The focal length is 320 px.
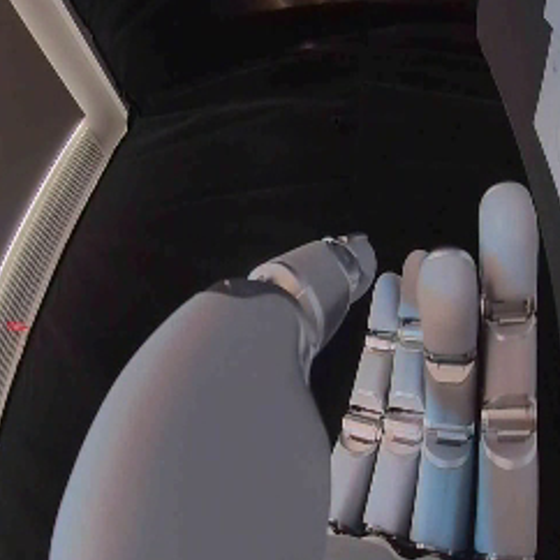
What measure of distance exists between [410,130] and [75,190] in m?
1.526

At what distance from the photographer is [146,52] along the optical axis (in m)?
1.491

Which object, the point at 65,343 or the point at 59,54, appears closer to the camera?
the point at 65,343

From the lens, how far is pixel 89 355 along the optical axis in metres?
0.992

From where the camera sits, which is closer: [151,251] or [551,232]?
[551,232]

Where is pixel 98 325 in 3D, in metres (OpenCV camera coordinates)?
(-0.661, 0.109, 1.034)

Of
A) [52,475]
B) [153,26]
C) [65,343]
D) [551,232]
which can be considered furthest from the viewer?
[153,26]

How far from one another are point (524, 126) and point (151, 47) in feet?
5.527

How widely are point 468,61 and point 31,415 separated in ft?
6.504

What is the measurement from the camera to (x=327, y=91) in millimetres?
1104

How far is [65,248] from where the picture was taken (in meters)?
1.359

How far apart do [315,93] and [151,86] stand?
3.490 feet

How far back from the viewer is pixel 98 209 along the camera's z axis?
4.514 feet

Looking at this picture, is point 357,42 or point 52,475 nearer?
point 52,475

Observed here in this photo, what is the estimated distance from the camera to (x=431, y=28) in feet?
3.421

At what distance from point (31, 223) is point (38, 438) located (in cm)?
79.9

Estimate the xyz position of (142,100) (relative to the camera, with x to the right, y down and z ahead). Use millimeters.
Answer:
(-816, -881, 1717)

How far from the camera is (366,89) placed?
104.1 centimetres

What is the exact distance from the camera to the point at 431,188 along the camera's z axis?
2.563 feet

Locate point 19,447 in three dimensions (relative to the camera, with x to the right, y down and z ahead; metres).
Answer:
(-1.079, 0.489, 0.949)

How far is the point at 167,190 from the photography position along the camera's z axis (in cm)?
119.5

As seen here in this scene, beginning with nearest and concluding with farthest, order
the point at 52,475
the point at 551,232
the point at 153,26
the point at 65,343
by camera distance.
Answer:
the point at 551,232 < the point at 52,475 < the point at 65,343 < the point at 153,26

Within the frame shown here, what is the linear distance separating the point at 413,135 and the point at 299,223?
0.413 metres
